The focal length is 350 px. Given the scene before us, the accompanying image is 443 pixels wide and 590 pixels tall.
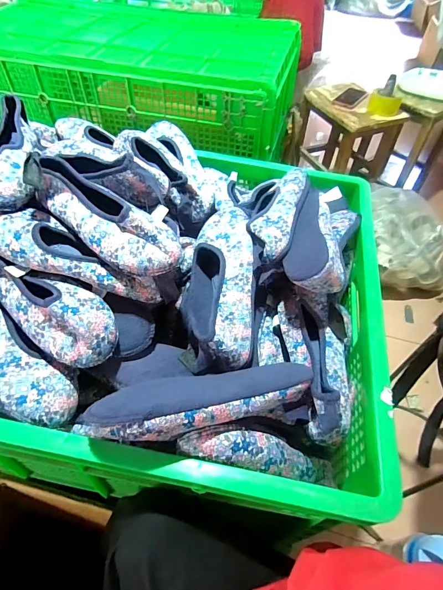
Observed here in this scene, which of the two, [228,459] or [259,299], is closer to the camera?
[228,459]

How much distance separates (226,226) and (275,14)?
127.0 cm

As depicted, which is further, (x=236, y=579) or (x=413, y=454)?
(x=413, y=454)

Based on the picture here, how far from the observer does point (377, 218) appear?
1186mm

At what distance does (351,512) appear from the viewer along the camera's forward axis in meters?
0.360

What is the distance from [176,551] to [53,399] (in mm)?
226

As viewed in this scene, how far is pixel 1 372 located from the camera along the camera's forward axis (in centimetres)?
42.6

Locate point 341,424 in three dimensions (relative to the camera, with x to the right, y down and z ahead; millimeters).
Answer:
(150, 162, 436)

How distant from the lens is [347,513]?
361 millimetres

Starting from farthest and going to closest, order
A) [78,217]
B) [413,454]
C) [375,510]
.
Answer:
[413,454] > [78,217] > [375,510]

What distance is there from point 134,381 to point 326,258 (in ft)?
1.007

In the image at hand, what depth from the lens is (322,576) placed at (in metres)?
0.316

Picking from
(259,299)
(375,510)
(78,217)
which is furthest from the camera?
(259,299)

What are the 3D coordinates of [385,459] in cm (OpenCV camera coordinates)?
(18.6, 18.6, 39.5)

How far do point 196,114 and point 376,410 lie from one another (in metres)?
0.801

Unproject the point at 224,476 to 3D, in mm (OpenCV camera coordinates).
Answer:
(3, 203, 389)

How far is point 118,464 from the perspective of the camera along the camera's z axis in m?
0.385

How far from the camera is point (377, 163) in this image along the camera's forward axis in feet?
4.481

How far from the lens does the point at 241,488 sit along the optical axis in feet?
1.270

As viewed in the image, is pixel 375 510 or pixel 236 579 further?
pixel 236 579

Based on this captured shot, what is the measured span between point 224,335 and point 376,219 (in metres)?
0.939

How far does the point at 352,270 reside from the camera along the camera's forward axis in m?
0.666

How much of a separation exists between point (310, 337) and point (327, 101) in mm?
1092
